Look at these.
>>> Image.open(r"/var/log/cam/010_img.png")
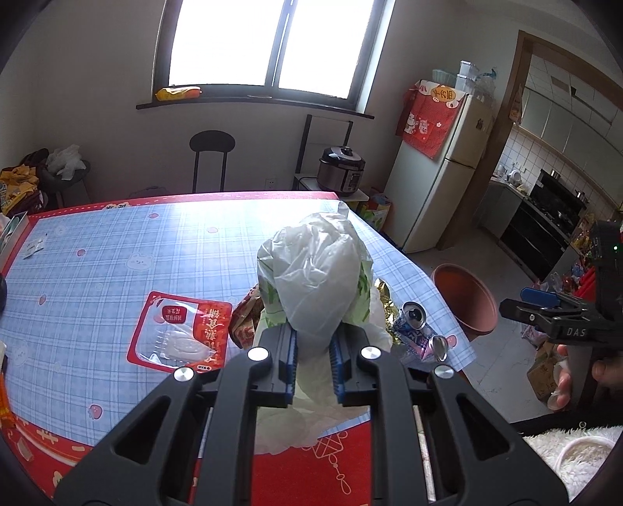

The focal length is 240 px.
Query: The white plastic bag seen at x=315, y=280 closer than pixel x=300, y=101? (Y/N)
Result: Y.
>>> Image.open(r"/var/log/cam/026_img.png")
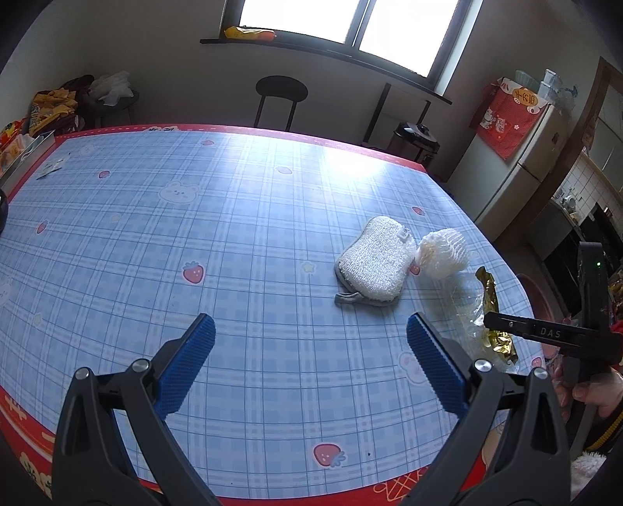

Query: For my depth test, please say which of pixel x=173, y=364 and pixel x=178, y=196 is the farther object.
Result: pixel x=178, y=196
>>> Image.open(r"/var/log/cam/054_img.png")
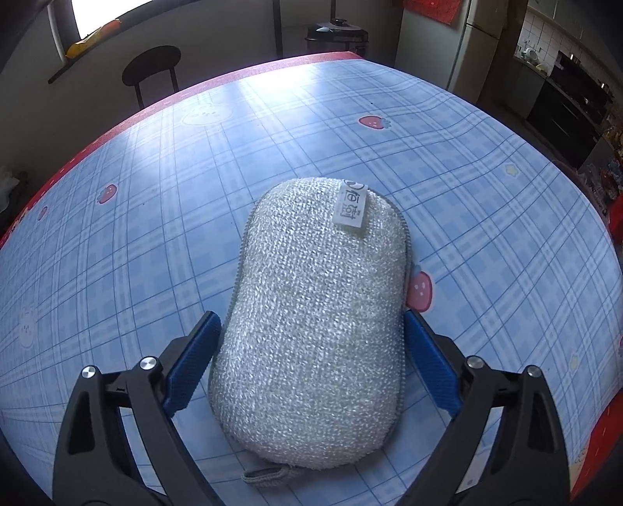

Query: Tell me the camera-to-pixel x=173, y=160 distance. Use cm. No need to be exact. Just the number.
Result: 17
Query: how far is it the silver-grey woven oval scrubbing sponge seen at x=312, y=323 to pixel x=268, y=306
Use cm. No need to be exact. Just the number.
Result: 2
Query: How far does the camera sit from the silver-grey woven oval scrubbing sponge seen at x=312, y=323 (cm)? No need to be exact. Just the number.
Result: 9
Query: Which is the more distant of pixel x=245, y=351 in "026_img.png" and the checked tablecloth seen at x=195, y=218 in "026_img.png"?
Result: checked tablecloth seen at x=195, y=218 in "026_img.png"
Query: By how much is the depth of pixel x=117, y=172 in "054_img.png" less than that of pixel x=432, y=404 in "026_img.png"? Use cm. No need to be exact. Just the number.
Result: 3
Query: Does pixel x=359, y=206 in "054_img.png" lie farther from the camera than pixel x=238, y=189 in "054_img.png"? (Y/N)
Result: N.
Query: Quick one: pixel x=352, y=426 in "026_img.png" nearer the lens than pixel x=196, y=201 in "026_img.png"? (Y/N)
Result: Y.
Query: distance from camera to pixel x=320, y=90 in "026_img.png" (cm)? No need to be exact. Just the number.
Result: 109
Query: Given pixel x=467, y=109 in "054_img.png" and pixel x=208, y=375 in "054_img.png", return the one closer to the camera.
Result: pixel x=208, y=375 in "054_img.png"
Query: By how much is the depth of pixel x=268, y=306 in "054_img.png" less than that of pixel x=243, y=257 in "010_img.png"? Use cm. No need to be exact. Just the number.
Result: 38
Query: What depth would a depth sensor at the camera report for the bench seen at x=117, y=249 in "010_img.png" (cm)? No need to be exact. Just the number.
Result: 40
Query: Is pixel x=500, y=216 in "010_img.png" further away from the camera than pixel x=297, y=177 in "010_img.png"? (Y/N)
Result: Y.
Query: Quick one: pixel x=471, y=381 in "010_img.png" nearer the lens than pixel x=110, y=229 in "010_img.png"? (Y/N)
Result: N.
